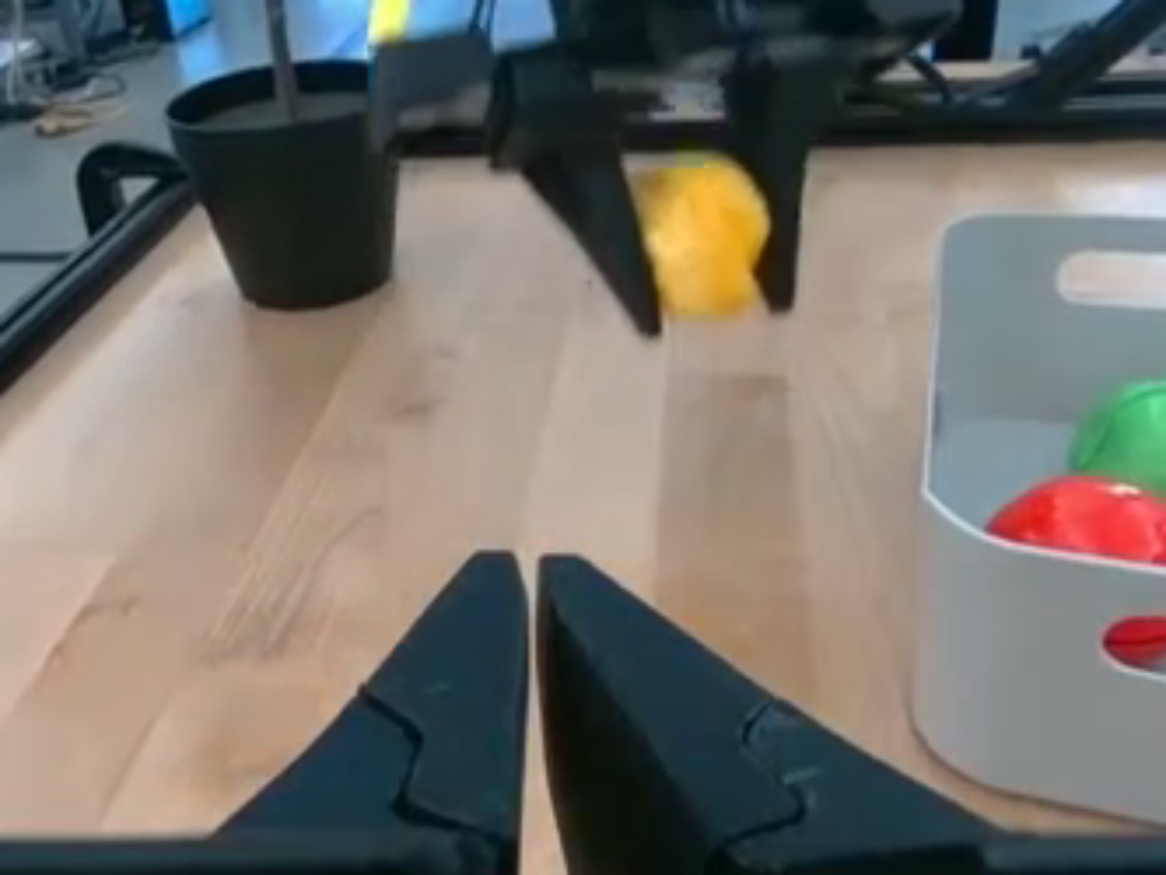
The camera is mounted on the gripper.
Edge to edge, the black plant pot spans 9.0 cm.
